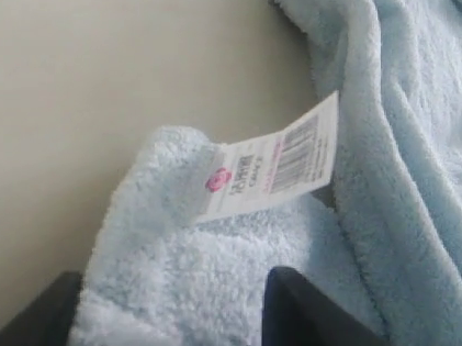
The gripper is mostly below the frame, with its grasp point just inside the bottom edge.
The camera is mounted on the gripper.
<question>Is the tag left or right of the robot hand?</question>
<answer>Right</answer>
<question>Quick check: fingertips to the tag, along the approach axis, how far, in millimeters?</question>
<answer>37 millimeters</answer>
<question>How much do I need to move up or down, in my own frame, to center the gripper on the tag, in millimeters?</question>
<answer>Up: 28 millimeters</answer>
